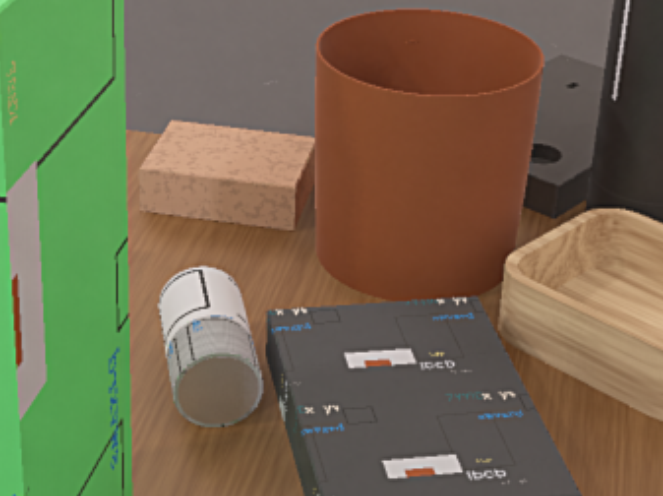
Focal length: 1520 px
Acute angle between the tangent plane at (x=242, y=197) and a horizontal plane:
90 deg
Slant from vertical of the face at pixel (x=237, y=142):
90 deg
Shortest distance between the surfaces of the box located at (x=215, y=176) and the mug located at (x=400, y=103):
1.1 cm
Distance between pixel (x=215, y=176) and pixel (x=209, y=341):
15.0 cm
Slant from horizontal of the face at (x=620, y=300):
0 deg
